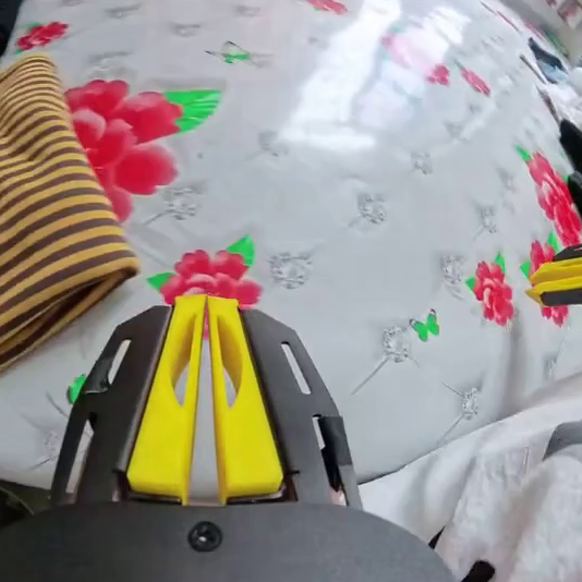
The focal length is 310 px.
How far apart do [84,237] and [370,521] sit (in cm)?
19.9

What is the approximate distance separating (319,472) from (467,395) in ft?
0.86

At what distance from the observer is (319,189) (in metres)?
0.27

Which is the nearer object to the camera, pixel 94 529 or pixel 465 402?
pixel 94 529

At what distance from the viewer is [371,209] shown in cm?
28.3

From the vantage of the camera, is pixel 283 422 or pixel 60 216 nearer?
pixel 283 422

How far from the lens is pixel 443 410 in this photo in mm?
254

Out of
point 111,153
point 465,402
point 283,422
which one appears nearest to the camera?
point 283,422

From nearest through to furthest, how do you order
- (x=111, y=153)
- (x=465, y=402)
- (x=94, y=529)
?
(x=94, y=529)
(x=111, y=153)
(x=465, y=402)

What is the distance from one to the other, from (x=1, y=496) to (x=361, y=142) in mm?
1031

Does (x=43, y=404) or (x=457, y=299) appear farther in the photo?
(x=457, y=299)

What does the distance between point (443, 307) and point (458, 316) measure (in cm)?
2.1

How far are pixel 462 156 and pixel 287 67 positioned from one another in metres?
0.24

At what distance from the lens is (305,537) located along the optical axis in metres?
0.05

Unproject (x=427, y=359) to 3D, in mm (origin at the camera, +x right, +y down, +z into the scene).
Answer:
(124, 58, 262)

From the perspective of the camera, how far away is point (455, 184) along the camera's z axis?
0.33m

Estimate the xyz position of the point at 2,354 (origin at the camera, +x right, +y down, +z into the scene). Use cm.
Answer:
(-20.0, 4.6, 14.8)

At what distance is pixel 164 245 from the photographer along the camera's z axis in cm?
22.1

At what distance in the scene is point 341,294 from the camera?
25.3cm

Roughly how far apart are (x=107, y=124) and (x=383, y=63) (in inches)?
14.70

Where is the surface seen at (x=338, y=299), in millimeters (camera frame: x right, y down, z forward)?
(39, 6, 251)

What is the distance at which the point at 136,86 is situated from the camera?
24.6cm

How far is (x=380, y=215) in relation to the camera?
28.5 cm
